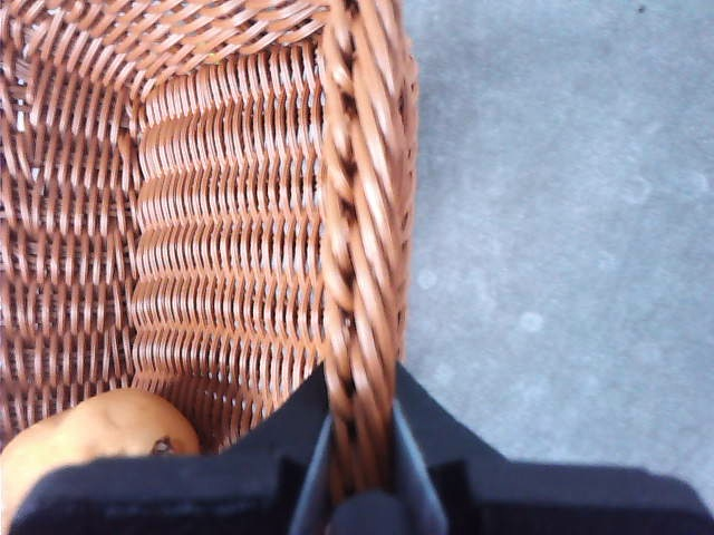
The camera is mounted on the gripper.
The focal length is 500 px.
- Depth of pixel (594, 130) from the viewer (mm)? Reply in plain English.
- The z-distance from the camera to pixel (594, 130) is 266 millimetres.
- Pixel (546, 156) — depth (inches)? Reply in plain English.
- The camera is separated from pixel (546, 156) by 10.8 inches.
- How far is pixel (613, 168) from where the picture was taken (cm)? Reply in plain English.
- Pixel (613, 168) sits 26.0 centimetres from the camera.
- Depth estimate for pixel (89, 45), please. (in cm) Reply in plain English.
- The range from the camera to pixel (89, 45) is 21.2 centimetres.
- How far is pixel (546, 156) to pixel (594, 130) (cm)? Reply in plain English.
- The distance from pixel (546, 156) to pixel (594, 130) is 2.6 centimetres.
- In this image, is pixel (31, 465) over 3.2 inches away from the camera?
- Yes
